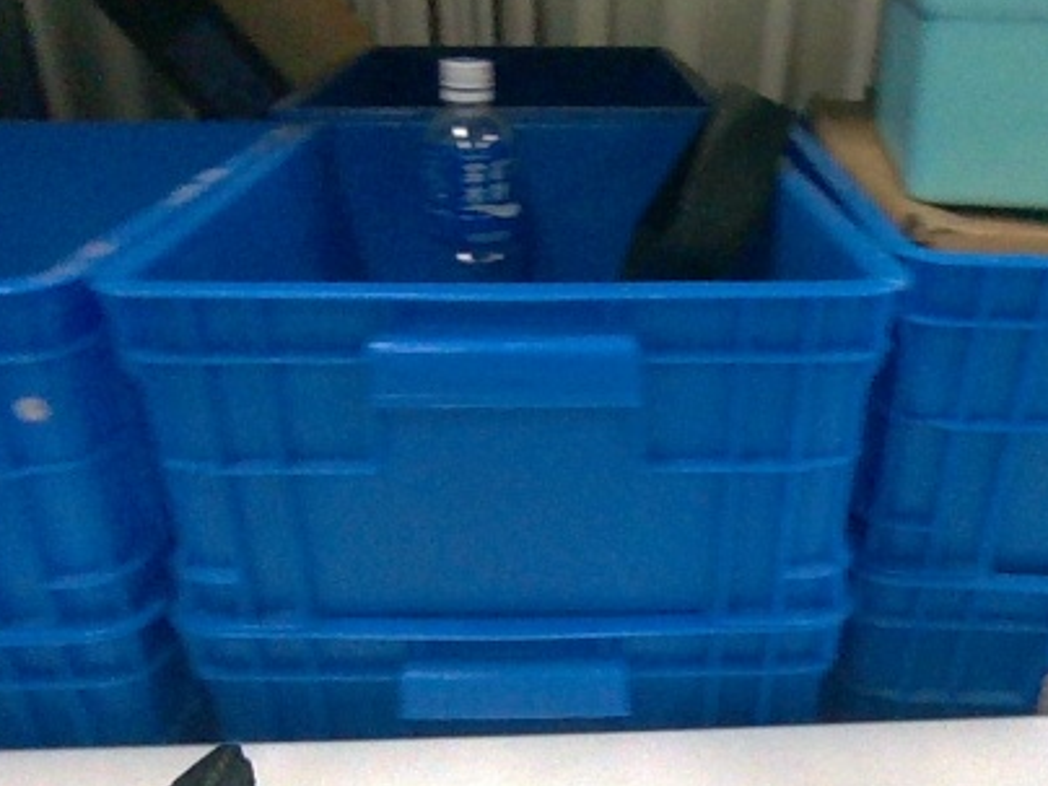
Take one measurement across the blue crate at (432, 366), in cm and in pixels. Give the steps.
Actual size ≈ 29.3 cm
Edge pixels: (134, 370), (879, 361)
Apparent size = √((879 − 134)² + (370 − 361)²) = 745 px
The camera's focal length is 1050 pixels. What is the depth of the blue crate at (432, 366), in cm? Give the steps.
Distance = focal length × actual size / apparent size = 1050 × 29.3 / 745 = 41.3 cm
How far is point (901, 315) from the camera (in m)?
0.453
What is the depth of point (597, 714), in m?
0.485
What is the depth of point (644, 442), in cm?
42.8
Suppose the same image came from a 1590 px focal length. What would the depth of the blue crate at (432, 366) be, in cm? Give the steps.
Distance = focal length × actual size / apparent size = 1590 × 29.3 / 745 = 62.5 cm
